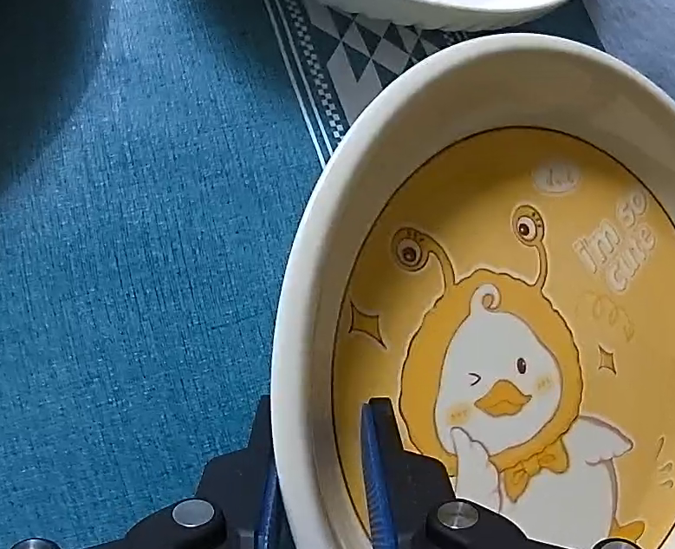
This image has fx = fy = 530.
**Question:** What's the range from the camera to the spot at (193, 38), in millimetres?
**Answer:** 126 millimetres.

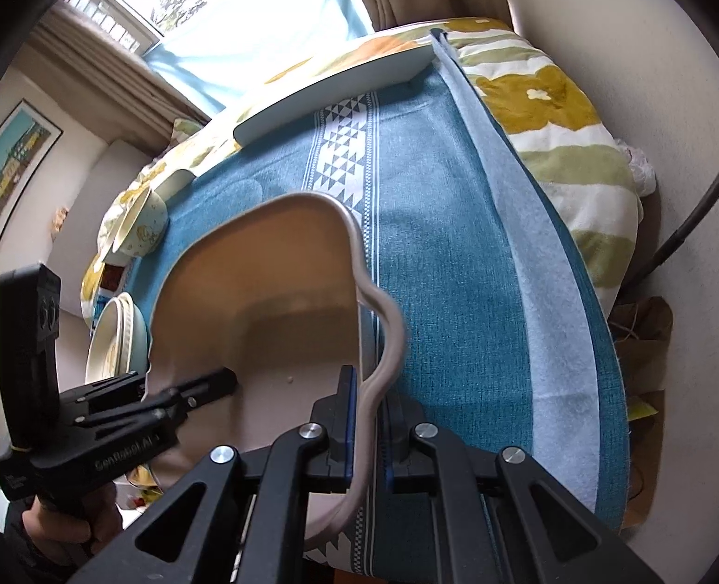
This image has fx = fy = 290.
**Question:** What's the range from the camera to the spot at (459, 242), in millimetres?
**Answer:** 143 millimetres.

